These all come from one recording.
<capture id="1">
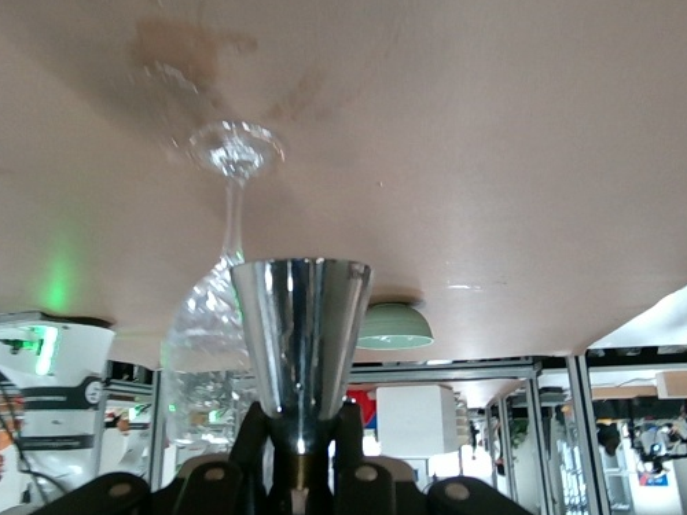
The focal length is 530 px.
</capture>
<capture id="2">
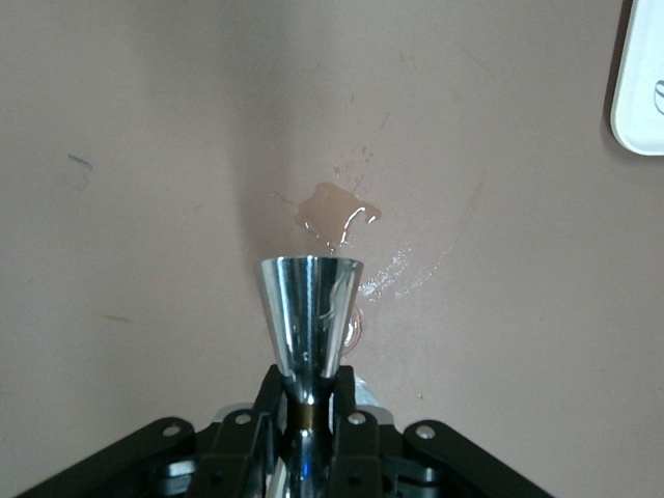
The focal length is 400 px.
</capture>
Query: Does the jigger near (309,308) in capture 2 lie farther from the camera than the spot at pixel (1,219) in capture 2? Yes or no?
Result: no
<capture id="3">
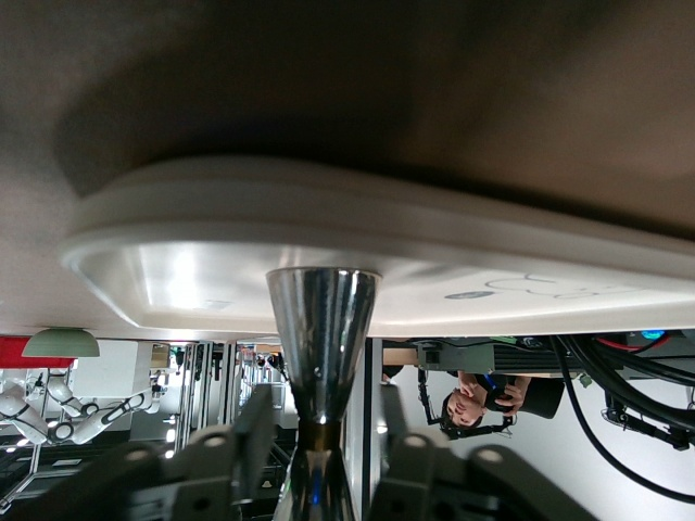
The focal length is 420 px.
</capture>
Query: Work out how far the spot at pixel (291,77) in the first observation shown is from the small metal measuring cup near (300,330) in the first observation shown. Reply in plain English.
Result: 20.5 cm
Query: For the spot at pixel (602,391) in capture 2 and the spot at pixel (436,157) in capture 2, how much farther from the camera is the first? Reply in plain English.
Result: That's about 6.7 cm.
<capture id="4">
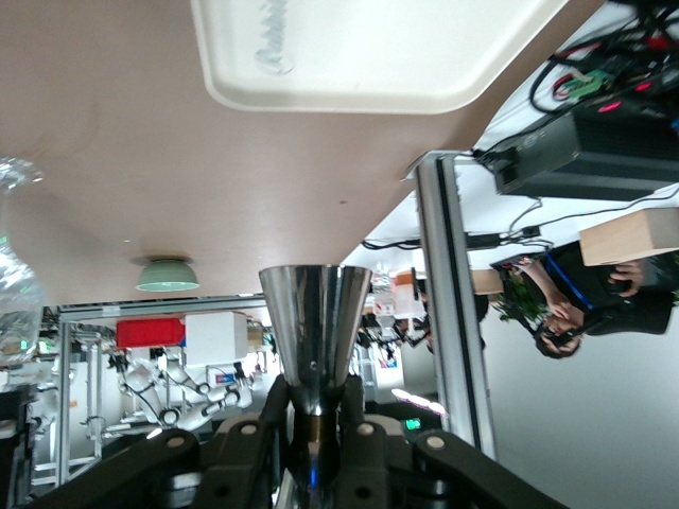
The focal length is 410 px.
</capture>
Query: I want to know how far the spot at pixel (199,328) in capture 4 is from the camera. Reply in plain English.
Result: 229.9 cm or so.
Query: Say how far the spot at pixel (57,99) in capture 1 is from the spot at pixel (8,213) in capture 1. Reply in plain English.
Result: roughly 21.1 cm
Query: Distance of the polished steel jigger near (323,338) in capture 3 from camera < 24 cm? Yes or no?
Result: yes
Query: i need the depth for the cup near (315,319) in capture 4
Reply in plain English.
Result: Roughly 13.5 cm from the viewpoint.
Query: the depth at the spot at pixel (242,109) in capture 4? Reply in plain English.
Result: The spot at pixel (242,109) in capture 4 sits about 36.2 cm away.
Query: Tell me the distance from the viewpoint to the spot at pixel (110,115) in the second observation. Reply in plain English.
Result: 31.0 cm from the camera.
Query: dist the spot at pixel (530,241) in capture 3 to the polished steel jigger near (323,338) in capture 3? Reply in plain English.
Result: They're about 6.8 cm apart.
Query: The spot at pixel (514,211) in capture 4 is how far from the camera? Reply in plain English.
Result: It's about 82.5 cm away.
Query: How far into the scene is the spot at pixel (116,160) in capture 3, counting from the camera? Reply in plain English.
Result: It's roughly 6.2 cm from the lens.
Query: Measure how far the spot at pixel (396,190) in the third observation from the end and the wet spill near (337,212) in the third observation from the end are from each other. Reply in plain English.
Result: About 5.2 cm.
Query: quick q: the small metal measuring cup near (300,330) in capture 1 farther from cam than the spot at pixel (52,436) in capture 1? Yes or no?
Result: no
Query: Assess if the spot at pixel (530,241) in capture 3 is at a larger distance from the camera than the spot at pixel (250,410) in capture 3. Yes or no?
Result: no
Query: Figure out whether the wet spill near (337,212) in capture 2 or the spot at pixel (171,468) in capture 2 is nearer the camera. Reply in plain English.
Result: It looks like the spot at pixel (171,468) in capture 2 is nearer.
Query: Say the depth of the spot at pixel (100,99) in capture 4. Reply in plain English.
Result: Around 32.7 cm.
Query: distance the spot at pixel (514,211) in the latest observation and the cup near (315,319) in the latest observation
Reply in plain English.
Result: Best guess: 78.4 cm.
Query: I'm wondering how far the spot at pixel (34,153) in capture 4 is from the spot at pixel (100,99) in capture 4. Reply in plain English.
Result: About 13.3 cm apart.
